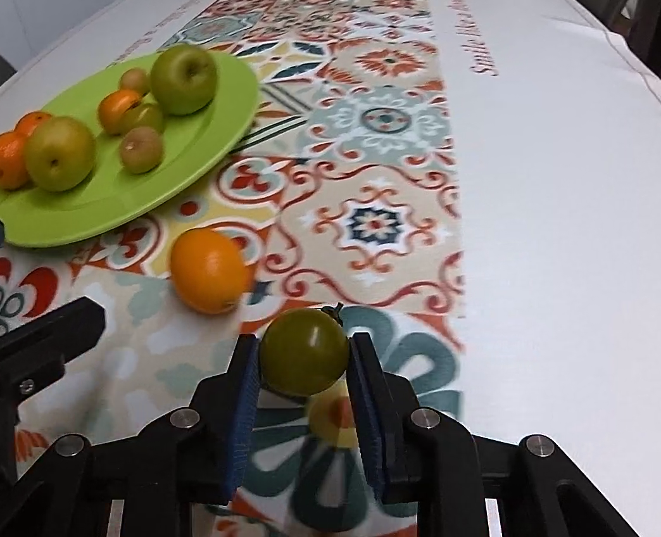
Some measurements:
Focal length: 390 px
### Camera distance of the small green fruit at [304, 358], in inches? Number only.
4.3

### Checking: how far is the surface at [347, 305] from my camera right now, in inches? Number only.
6.6

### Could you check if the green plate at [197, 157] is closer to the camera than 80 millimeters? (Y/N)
N

